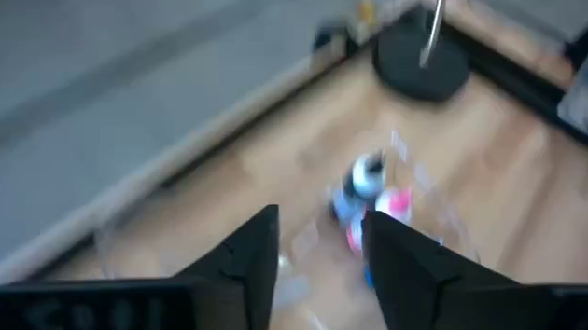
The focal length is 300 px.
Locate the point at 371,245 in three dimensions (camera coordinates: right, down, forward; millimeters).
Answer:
(25, 26, 96)

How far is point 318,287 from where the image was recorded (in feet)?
1.09

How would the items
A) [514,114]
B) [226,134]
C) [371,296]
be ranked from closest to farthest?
[371,296] → [226,134] → [514,114]

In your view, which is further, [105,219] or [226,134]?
[226,134]

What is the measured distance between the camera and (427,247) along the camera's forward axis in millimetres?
75

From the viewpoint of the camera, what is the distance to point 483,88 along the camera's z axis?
1.849 ft

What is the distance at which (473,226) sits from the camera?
0.40 m

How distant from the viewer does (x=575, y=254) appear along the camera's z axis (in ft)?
1.26

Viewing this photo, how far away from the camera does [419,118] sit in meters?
0.50

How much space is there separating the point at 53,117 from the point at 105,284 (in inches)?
20.35

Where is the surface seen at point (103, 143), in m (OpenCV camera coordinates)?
(-0.260, -0.030, 0.411)

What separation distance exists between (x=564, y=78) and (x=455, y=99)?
9.87 inches

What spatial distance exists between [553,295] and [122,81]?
1.856 ft

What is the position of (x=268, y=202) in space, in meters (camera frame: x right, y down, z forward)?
(-0.033, 0.048, 0.386)

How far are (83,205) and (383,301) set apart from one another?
0.39 m

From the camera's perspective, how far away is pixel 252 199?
386mm

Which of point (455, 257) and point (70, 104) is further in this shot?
point (70, 104)

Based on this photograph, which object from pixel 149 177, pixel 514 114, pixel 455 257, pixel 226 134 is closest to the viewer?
pixel 455 257

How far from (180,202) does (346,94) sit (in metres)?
0.32

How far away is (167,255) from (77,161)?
183 mm

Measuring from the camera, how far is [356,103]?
0.51 metres

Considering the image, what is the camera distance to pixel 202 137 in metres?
0.43

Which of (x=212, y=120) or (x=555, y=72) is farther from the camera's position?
(x=555, y=72)
